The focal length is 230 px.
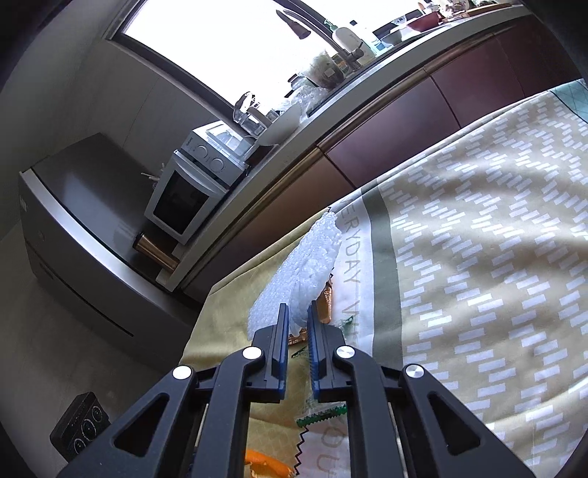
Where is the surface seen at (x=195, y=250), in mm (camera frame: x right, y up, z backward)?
(-315, 14, -663)

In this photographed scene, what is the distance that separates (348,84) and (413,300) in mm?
870

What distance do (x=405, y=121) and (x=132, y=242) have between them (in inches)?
40.44

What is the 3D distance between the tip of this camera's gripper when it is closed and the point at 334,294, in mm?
81

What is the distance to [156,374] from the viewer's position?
124.6cm

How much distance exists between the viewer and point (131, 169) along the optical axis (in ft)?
3.014

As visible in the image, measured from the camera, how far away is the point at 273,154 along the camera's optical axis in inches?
20.53

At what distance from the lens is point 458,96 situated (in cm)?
33.0

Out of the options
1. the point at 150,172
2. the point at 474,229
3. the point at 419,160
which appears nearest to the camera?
the point at 474,229

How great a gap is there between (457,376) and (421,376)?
0.183 feet

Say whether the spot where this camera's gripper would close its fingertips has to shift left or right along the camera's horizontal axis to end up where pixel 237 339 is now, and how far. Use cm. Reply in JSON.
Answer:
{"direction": "left", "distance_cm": 7.9}

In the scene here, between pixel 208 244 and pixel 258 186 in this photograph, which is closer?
pixel 258 186

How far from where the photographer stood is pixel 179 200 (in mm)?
763

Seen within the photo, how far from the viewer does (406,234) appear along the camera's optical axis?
173 millimetres

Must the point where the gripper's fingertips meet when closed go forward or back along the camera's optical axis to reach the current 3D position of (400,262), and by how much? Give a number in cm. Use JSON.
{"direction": "forward", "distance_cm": 3.5}

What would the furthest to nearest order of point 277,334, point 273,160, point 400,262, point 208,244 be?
point 208,244
point 273,160
point 400,262
point 277,334

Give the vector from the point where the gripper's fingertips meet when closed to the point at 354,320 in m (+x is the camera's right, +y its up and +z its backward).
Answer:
(0.045, -0.015, -0.039)

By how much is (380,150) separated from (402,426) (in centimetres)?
51.9

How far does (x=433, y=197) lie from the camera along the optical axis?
16.7cm

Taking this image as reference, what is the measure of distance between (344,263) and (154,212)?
881mm

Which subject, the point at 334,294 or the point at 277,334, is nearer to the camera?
the point at 277,334

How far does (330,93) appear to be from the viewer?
2.297 feet

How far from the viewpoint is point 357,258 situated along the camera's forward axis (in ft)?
0.678

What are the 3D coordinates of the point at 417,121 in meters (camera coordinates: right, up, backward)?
(0.276, 0.302, -0.393)

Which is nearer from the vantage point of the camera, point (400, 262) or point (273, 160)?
point (400, 262)

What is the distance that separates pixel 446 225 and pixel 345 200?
13.3cm

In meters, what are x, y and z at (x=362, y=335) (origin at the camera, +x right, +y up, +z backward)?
(0.049, -0.059, -0.153)
